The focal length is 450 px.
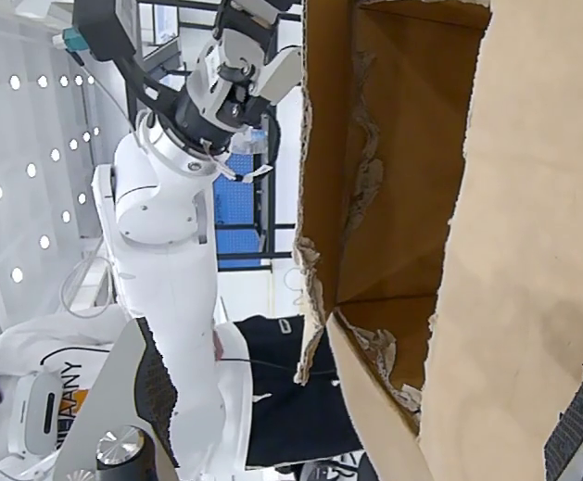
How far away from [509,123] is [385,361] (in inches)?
8.31

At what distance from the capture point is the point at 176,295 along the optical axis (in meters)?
0.51

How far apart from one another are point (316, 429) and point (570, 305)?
31.17 inches

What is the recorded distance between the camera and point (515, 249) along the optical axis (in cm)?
13.0

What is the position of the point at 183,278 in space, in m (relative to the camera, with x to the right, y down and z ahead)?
(-0.115, 0.041, 0.499)

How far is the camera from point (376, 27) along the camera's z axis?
29.0 centimetres

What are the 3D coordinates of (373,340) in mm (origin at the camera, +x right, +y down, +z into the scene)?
(57, 73, 320)

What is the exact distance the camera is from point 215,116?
1.237 feet

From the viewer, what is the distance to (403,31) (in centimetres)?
29.2

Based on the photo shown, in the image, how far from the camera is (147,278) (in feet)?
1.59

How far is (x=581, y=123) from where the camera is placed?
0.11 m

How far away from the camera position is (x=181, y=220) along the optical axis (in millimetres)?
462

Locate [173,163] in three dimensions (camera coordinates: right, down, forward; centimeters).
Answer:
(-10.1, -6.5, 41.8)

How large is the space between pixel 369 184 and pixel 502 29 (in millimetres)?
202

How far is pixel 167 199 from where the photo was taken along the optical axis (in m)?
0.44

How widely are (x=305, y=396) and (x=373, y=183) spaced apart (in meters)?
0.61
